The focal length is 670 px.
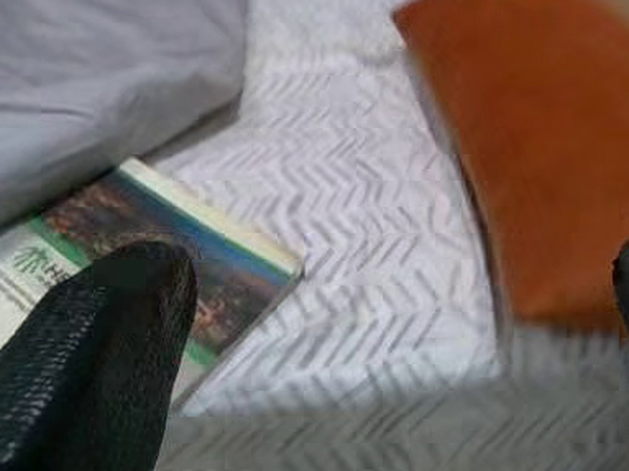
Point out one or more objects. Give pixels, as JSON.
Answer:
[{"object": "book", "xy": [196, 243]}]

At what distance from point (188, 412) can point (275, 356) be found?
66 millimetres

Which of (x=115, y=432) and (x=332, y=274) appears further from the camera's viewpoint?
(x=332, y=274)

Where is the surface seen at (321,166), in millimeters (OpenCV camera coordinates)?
(5, -63, 601)

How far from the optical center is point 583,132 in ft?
1.497

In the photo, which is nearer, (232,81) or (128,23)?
(232,81)

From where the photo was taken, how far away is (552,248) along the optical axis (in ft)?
1.315

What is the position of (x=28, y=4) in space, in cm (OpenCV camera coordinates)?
(-36.0, -29.2, 83.4)

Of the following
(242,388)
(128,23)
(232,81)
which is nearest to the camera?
(242,388)

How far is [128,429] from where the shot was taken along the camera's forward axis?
0.078m

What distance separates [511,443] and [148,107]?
40.8 cm

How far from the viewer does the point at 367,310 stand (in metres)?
0.477

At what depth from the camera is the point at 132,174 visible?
0.568 meters

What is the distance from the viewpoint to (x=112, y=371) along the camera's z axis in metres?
0.072

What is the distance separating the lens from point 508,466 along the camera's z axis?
1.667 feet

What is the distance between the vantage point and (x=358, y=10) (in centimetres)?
88.5

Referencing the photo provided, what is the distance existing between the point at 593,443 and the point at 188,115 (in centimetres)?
44.8

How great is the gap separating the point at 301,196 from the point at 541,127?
20.8 centimetres
